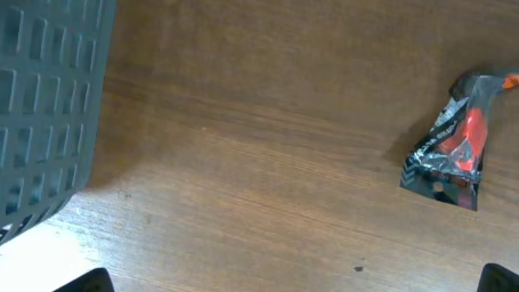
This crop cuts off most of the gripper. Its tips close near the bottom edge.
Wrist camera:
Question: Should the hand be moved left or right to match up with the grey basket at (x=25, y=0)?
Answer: Left.

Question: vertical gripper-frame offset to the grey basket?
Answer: Up: 0.059 m.

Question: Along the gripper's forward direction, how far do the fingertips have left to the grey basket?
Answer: Roughly 0.173 m.

